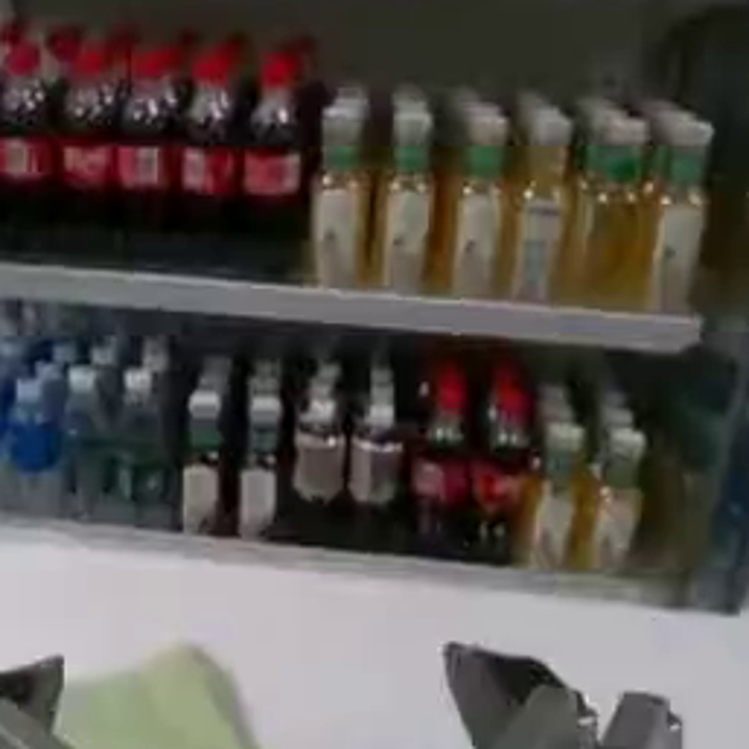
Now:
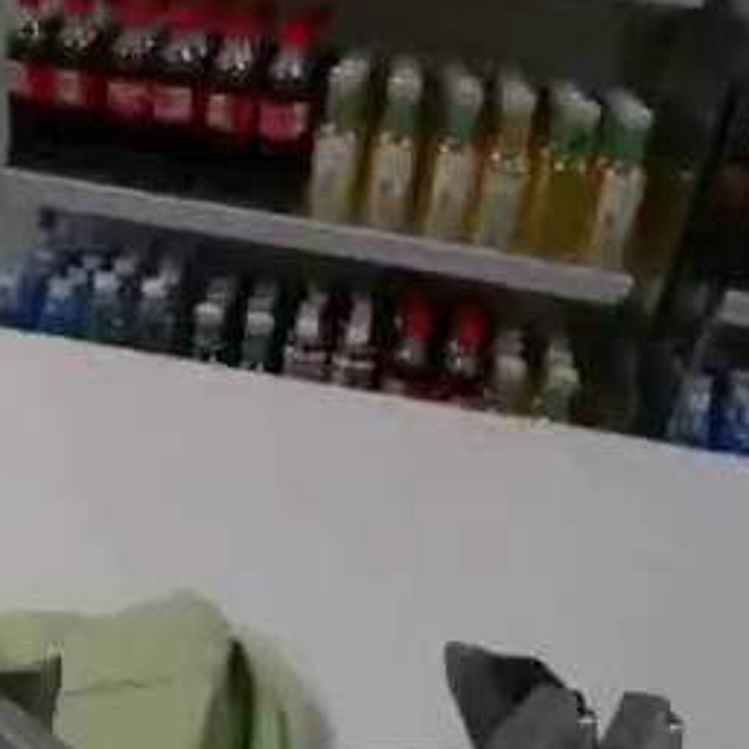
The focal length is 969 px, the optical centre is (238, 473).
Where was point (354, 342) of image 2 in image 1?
[377, 422]
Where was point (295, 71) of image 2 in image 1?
[282, 116]
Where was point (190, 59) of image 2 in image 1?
[158, 114]
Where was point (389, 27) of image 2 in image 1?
[382, 57]
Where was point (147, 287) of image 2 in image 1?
[130, 379]
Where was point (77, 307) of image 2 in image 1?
[50, 410]
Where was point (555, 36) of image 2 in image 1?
[577, 48]
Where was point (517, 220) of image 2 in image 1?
[558, 265]
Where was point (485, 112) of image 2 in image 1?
[511, 144]
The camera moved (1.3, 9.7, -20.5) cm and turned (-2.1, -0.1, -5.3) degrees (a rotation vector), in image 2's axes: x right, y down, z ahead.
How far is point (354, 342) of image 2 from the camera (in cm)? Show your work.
Same point in image 1: (377, 422)
Lens distortion: small
Corrected for the turn = (377, 422) rotated by (2.1, 0.1, 5.3) degrees = (385, 400)
Shift in y = 400 − 342 = 58 px
Pixels from centre = 400 − 473 = -73 px
Depth = (focal length × move down − pixels from centre × move ahead) ÷ shift = (969 × 9.7 − (-73) × (-20.5)) ÷ 58 = (9399.3 − 1496.5) ÷ 58 = 7902.8 ÷ 58 = 136.3 cm
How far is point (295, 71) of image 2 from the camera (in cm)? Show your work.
Same point in image 1: (282, 116)
Lens distortion: small
Corrected for the turn = (282, 116) rotated by (2.1, 0.1, 5.3) degrees = (319, 81)
Shift in x = 319 − 295 = 24 px
Pixels from centre = 319 − 238 = 81 px
Depth = (focal length × move right − pixels from centre × move ahead) ÷ shift = (969 × 1.3 − 81 × (-20.5)) ÷ 24 = (1259.7 − (-1660.5)) ÷ 24 = 2920.2 ÷ 24 = 121.7 cm
